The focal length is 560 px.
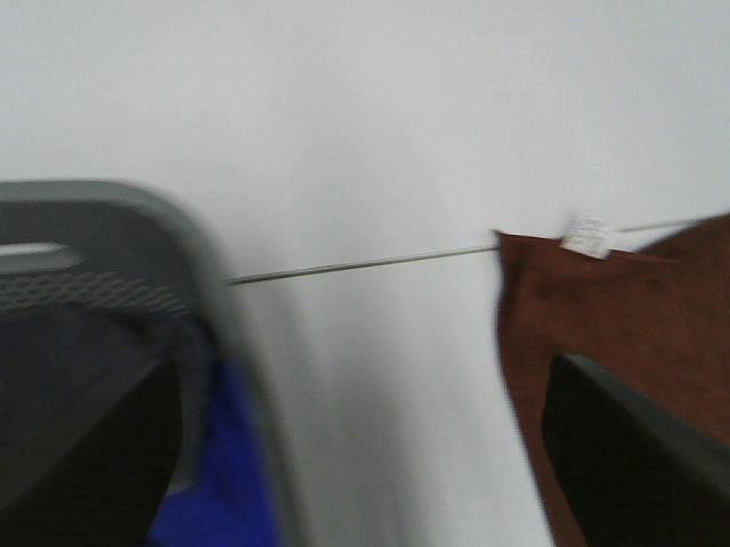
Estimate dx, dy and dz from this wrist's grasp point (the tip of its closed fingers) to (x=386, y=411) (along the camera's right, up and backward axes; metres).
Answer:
(0.016, -0.077, -0.255)

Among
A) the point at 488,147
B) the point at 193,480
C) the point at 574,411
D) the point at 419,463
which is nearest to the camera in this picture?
the point at 574,411

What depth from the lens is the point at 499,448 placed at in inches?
14.59

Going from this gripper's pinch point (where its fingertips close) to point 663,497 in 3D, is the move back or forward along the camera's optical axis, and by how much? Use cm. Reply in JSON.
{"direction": "back", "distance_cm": 4.1}

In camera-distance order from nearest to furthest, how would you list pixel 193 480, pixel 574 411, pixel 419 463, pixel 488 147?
pixel 574 411 → pixel 193 480 → pixel 419 463 → pixel 488 147

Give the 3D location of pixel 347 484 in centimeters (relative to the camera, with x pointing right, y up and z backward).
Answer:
(-1.0, -14.9, -35.7)

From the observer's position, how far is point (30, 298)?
286 millimetres

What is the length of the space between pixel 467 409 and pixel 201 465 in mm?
178

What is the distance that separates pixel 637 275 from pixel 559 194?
0.272 ft

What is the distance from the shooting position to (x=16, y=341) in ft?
0.92

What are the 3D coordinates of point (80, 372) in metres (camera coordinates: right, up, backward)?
(-0.139, -0.061, -0.279)

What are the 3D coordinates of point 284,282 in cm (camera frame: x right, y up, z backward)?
(-5.6, -2.4, -40.5)

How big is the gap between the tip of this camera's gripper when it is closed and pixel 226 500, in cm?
19.8

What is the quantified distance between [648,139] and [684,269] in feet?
0.37

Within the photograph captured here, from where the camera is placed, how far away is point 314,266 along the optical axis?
40.8 cm

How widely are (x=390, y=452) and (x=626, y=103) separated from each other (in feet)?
1.14

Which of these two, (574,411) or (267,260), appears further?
(267,260)

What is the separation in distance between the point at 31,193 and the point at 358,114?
29.3 centimetres

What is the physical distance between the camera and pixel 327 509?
351 millimetres

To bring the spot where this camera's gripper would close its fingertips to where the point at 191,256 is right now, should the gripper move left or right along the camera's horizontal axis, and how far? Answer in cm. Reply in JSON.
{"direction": "left", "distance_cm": 6.2}

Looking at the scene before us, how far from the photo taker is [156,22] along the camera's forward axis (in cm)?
46.7

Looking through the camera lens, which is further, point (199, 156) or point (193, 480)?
point (199, 156)

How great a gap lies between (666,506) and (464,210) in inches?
14.25

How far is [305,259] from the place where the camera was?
409 mm

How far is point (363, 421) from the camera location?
37.3 cm

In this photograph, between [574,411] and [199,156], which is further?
[199,156]

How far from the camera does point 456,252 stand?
42.2 centimetres
